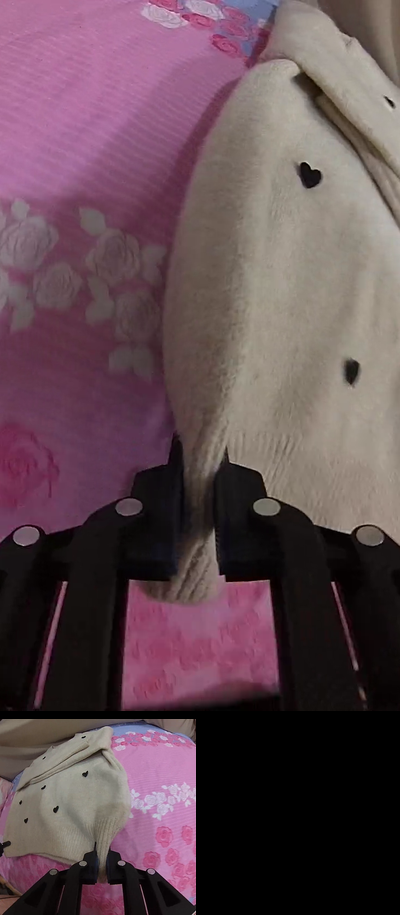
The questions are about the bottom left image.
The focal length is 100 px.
In the real scene, pixel (93, 775) and pixel (73, 815) are separated by 11.1 cm, point to point.
Pixel (176, 834) sits 14.1 cm from the camera.
Along the camera's viewing axis, pixel (73, 815) is 20.7 cm out.
In camera coordinates, pixel (136, 788) has a depth of 19.6 cm.
The range from the camera to pixel (93, 775) is 22.4 cm.
Of pixel (34, 845) and pixel (152, 798), the one farther from the camera is pixel (34, 845).
The camera depth at pixel (96, 802) is 19.1 cm.
distance from pixel (136, 788) to pixel (152, 798) is roughly 4.0 cm
